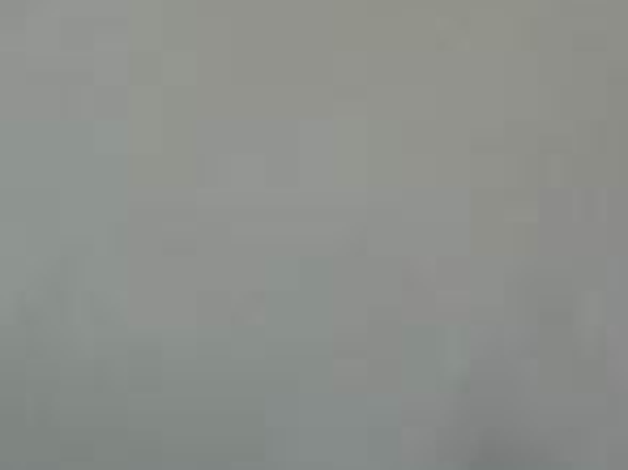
1. Quick one: depth of point (454,181), in centimeters? A rough figure will do.
22
2. Which of point (108,190) and point (279,74) is at the front, depth-wise?
point (108,190)
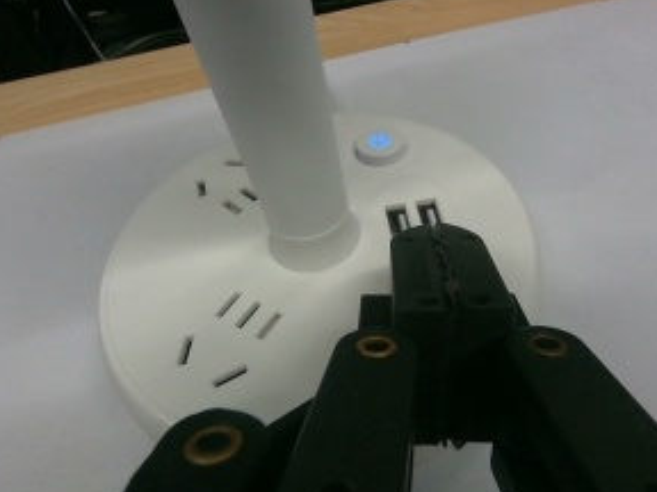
3. Quick one: depth of point (621,192), in centimeters? A rough figure will do.
17
4. Which of point (601,322) and point (252,399) is at the front, depth-wise?
point (252,399)
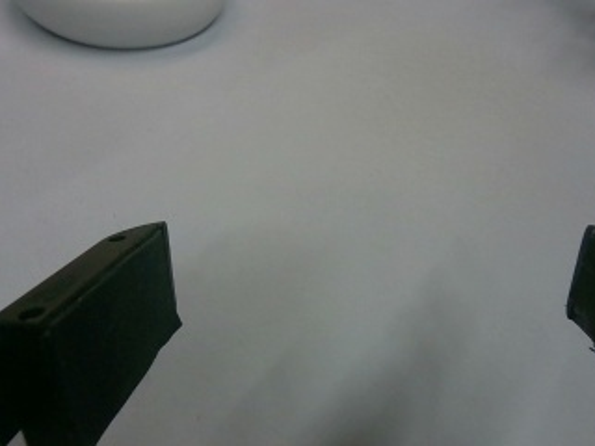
5. Quick one: depth of point (279,259), in centimeters? A rough figure will do.
16
6. Which of point (480,51) and point (411,129) is at the front, depth-wise?
point (411,129)
